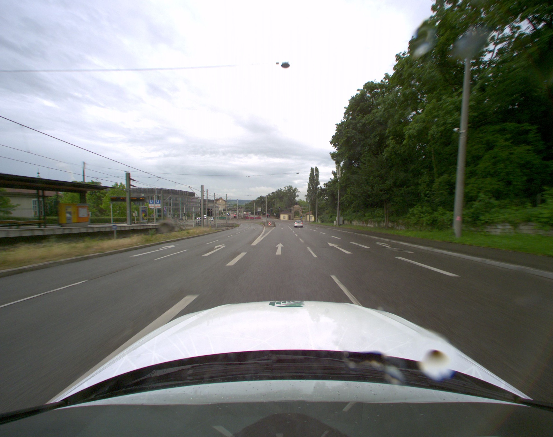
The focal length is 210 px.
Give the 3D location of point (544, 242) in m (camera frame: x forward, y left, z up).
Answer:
(7.52, -9.91, -0.87)

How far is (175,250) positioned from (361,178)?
67.5 feet

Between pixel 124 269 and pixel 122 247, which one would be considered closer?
pixel 124 269

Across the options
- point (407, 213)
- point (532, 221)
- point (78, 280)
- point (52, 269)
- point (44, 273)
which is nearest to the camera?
point (78, 280)

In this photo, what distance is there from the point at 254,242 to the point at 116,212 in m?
54.1

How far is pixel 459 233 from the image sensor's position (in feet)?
39.4

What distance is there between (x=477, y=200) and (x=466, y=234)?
2695 mm

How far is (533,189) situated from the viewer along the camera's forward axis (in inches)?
580

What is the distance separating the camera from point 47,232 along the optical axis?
1403 centimetres

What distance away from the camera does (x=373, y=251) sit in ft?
31.4

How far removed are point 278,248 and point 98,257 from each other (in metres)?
8.05

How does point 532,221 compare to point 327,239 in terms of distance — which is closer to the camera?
point 532,221

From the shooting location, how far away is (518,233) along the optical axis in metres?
9.85

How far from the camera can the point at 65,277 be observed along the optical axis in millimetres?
6106

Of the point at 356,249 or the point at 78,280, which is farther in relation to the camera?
the point at 356,249

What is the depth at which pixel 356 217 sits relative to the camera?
116ft

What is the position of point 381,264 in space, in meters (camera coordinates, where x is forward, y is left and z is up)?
(6.80, -3.41, -1.48)

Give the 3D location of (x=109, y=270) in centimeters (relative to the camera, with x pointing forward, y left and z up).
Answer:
(686, 521, -162)

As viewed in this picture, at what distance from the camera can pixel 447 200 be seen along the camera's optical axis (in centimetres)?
1636

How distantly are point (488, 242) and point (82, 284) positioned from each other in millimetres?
15418

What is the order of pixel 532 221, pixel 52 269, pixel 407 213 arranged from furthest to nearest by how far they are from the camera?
pixel 407 213 → pixel 532 221 → pixel 52 269

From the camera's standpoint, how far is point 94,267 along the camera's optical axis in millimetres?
7424

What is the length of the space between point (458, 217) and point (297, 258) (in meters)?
10.6
